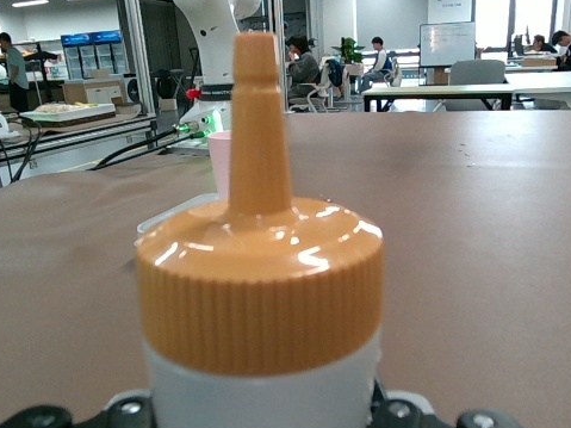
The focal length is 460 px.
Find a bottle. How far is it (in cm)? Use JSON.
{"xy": [262, 281], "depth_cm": 8.1}
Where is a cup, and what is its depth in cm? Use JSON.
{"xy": [219, 141], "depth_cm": 46.4}
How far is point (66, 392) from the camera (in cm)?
29.3
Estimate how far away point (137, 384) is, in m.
0.298
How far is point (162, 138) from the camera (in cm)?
104.2
